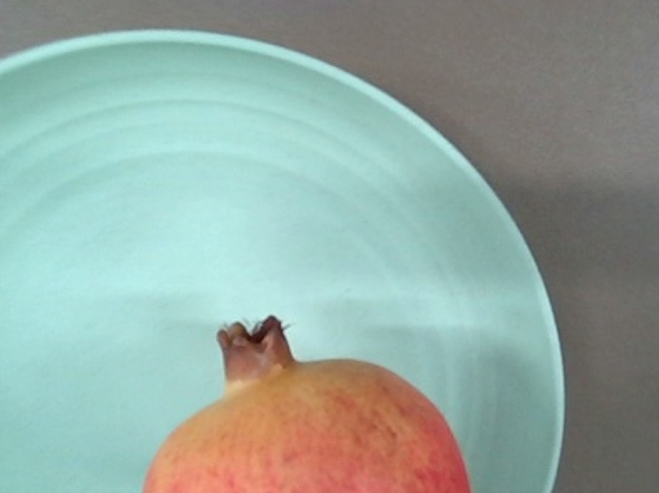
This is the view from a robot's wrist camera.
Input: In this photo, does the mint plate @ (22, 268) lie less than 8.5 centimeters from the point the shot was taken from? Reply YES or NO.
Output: NO
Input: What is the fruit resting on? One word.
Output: Plate
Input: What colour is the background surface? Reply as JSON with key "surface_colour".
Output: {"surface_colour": "grey-brown"}
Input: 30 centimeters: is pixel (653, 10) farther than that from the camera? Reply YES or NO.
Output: NO
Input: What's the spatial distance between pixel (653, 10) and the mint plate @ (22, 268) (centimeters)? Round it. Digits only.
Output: 21
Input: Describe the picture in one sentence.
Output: A reddish-orange pomegranate, partly out of frame, sits on a round mint-green plate on a plain grey-brown surface.
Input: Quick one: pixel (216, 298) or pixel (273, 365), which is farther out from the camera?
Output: pixel (216, 298)
